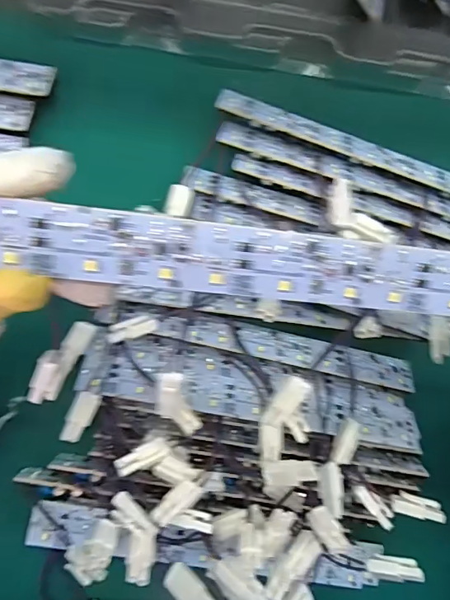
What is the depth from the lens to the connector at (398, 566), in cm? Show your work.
Edge pixels: (365, 565), (424, 574)
Physical size across the view ≈ 2.9 cm
Size in the image = √((424 − 365)² + (574 − 565)²) = 60 px
Focal length ≈ 480 px
Distance = focal length × physical size / size in the image = 480 × 2.9 / 60 = 23.2 cm
